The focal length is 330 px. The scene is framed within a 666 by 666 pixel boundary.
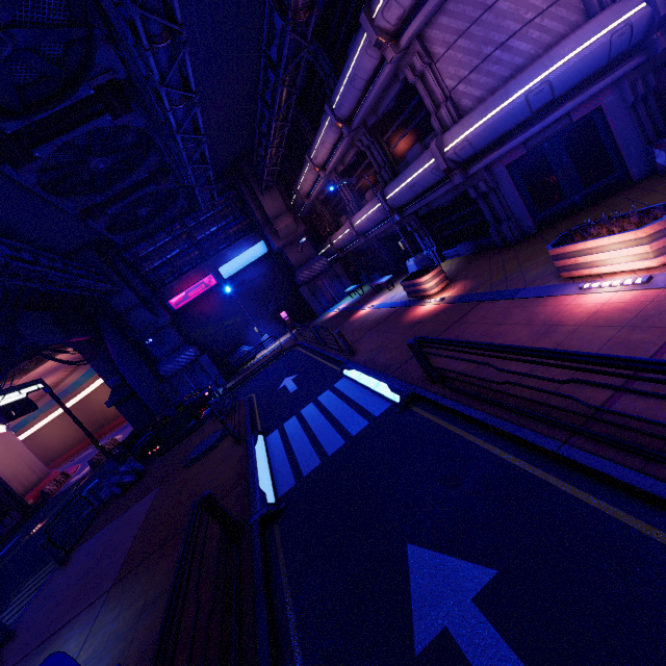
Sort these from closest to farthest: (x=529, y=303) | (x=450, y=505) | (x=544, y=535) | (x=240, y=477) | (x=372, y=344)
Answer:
1. (x=544, y=535)
2. (x=450, y=505)
3. (x=529, y=303)
4. (x=240, y=477)
5. (x=372, y=344)

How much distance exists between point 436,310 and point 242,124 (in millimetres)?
16948

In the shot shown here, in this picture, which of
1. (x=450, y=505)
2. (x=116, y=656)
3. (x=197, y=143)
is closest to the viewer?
(x=450, y=505)

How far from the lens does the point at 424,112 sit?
1289 centimetres

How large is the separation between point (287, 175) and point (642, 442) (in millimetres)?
29849

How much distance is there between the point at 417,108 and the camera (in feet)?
43.0

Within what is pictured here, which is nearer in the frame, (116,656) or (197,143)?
(116,656)

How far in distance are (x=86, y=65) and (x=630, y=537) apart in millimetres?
14995

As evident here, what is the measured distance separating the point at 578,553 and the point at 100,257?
86.9ft

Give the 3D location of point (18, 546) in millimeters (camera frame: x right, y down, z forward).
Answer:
(-18360, 12472, 19422)

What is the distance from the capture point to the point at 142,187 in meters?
17.1

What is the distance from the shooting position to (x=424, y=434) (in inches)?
242

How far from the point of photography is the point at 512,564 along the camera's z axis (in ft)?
11.3

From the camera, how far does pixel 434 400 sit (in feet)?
21.5

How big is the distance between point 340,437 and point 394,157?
13802 mm

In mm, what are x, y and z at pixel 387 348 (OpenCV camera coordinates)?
(1771, 489, 10797)

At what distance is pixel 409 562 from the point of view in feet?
13.5

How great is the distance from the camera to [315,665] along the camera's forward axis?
3719 millimetres

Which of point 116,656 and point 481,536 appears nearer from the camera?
point 481,536

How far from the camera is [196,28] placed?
1189cm

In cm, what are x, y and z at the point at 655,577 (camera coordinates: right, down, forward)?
(264, 200, 273)

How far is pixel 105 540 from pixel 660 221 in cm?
1635

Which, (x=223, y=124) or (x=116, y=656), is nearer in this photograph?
(x=116, y=656)
